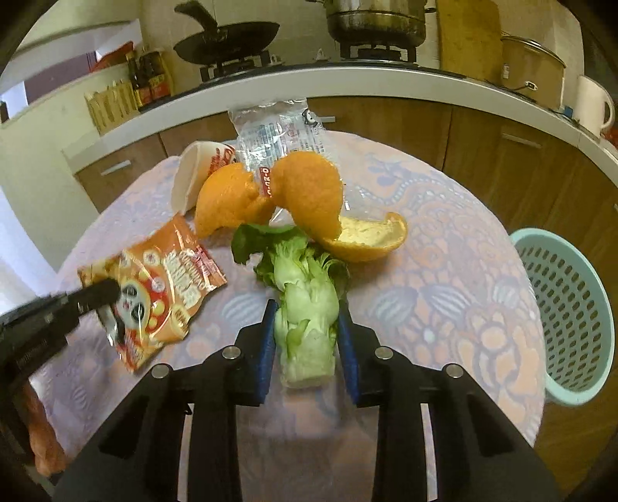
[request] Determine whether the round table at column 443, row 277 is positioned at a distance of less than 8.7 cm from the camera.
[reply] no
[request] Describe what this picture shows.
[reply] A gripper reaches over a table with a patterned cloth in a kitchen, where a green vegetable, orange peels, a paper cup and food wrappers are lying.
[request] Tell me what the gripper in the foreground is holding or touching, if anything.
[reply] The gripper's blue-tipped jaws are around a pale green leafy vegetable stalk.
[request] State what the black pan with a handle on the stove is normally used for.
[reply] Frying or cooking food
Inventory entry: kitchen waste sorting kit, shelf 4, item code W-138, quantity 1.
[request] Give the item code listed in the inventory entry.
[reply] W-138
